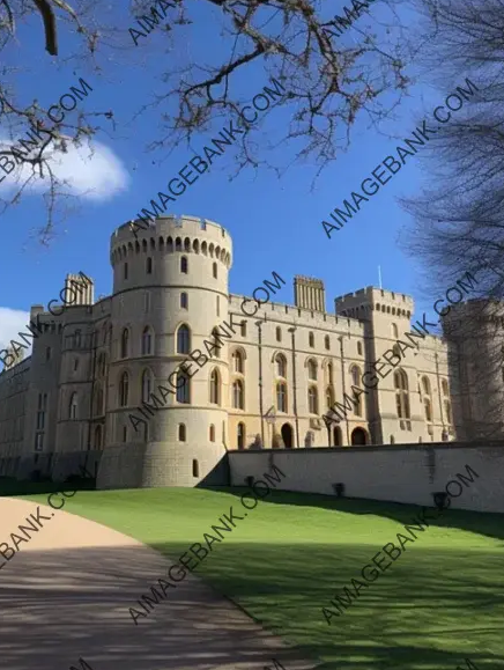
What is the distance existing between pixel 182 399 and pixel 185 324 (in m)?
4.40

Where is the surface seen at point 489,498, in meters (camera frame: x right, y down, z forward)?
(8.85, 6.05, 25.91)

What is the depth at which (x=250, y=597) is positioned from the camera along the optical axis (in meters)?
9.33

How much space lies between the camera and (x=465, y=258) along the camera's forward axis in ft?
30.9

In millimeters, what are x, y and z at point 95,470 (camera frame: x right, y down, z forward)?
(-10618, 9129, 47709)

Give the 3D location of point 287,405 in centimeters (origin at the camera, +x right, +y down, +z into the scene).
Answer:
(256, 507, 5026)

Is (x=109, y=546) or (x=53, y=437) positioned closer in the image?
(x=109, y=546)

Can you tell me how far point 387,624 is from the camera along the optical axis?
8175 millimetres

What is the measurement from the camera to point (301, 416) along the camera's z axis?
1987 inches

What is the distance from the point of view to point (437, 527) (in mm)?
23644

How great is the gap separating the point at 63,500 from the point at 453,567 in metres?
18.5

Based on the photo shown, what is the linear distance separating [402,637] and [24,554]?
7.86 meters

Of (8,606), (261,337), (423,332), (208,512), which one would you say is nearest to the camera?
(8,606)

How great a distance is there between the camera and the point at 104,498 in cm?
3218

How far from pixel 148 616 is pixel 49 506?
17187mm

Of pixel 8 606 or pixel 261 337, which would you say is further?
pixel 261 337

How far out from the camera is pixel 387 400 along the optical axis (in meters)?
56.2

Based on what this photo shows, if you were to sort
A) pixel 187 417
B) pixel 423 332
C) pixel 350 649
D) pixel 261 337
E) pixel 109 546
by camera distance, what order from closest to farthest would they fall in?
1. pixel 350 649
2. pixel 423 332
3. pixel 109 546
4. pixel 187 417
5. pixel 261 337

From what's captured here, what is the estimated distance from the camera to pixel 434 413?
200 ft

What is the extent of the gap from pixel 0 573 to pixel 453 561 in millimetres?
8839

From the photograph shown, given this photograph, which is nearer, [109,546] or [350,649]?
[350,649]

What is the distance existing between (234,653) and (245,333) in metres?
41.9

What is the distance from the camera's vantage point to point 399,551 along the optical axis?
15425mm
